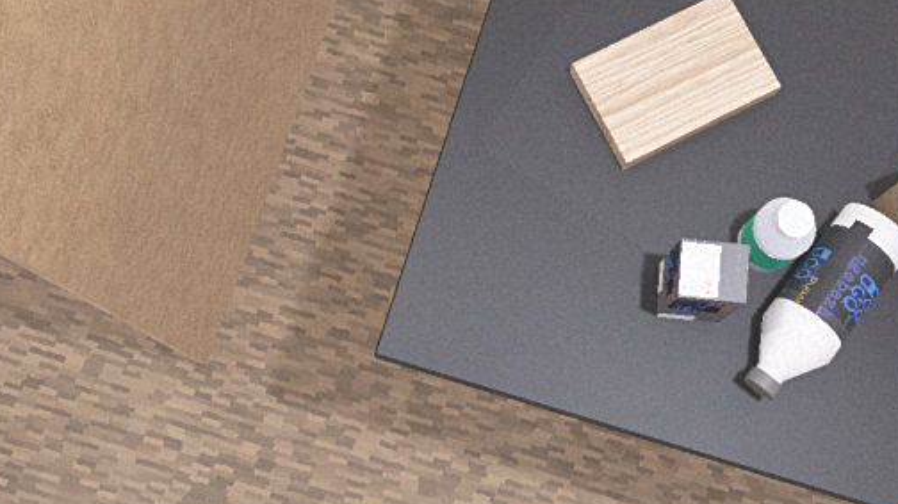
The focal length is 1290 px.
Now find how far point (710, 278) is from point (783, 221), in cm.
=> 8.1
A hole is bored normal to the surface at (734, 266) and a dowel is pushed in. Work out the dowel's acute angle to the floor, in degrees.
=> 90
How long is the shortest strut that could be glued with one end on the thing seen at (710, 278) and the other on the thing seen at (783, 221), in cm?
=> 2.1
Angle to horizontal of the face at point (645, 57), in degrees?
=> 0
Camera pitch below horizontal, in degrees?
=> 79
